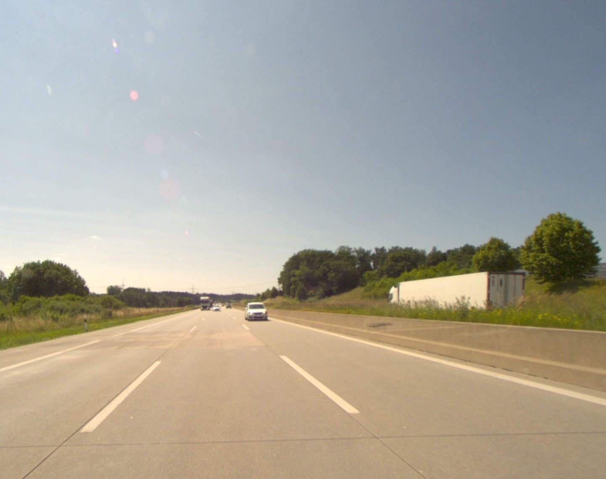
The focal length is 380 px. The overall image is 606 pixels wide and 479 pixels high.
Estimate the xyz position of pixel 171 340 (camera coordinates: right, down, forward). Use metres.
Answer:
(-6.28, 4.65, 16.83)

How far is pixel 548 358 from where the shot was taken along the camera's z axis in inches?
316

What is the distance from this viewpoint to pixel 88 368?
9.04 meters

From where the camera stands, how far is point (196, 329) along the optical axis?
24061 mm

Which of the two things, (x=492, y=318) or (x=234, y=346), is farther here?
(x=234, y=346)

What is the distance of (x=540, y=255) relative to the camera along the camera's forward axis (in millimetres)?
46192

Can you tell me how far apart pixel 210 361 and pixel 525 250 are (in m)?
46.6

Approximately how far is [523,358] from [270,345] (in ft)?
26.8

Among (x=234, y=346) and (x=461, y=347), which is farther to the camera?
(x=234, y=346)

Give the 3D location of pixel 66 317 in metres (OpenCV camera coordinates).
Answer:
(-22.90, 7.13, 32.62)

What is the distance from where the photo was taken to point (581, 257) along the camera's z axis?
44858 millimetres

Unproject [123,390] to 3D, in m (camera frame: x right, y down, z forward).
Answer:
(-3.56, 2.93, 6.68)

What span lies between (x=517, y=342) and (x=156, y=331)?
20037mm

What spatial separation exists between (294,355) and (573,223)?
44156 millimetres

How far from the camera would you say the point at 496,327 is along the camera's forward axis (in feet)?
32.3

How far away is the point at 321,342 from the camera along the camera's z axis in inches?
602

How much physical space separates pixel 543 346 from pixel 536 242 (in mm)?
43834

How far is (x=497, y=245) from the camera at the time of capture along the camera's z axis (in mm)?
57704

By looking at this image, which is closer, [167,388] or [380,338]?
[167,388]

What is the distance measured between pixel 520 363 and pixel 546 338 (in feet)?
2.43

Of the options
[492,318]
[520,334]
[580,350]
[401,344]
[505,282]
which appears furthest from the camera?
[505,282]

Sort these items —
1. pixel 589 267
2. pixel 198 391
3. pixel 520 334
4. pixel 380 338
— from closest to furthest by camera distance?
pixel 198 391 → pixel 520 334 → pixel 380 338 → pixel 589 267

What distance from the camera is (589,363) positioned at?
23.8 ft
